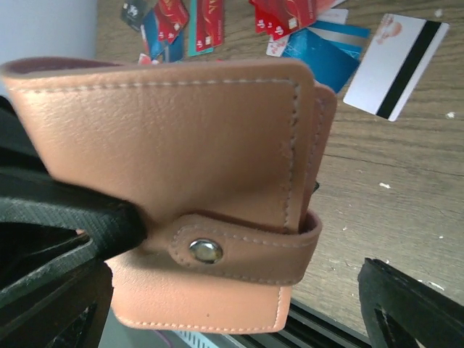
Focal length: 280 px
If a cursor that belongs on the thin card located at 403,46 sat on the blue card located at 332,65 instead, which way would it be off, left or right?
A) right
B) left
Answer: B
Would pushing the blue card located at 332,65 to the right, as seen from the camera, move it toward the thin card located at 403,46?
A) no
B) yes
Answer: B
